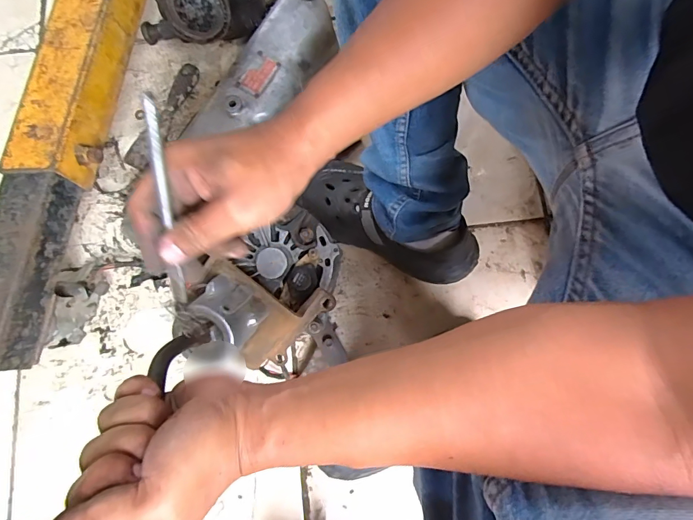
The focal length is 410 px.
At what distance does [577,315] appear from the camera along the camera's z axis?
0.205 metres

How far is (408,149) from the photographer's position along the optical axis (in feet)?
1.437

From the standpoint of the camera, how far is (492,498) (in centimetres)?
20.8

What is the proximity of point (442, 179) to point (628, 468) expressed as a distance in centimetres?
34.6

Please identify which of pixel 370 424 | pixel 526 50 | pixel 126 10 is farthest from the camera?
pixel 126 10

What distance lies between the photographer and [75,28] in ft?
1.682

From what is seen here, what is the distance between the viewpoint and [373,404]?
0.700 feet

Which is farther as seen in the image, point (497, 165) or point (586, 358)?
point (497, 165)

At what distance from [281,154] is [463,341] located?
15.5 centimetres

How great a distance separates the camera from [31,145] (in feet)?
1.568

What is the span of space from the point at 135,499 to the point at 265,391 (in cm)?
8.2

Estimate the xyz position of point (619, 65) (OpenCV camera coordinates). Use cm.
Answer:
(19.0, -13.6, 28.3)

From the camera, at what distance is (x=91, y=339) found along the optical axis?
1.916ft

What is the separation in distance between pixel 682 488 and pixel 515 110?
0.956ft

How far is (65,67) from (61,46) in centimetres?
3.0

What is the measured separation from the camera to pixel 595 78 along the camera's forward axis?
29.5 cm

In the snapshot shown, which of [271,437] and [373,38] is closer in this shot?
[271,437]

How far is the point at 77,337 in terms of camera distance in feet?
1.788

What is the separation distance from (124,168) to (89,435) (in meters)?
0.394

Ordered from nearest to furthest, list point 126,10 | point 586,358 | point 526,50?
point 586,358, point 526,50, point 126,10

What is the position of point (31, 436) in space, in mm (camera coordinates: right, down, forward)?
(-428, 241, 552)

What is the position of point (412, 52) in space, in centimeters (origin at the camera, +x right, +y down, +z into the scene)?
(4.2, -13.2, 25.9)

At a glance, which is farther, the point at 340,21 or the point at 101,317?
the point at 101,317
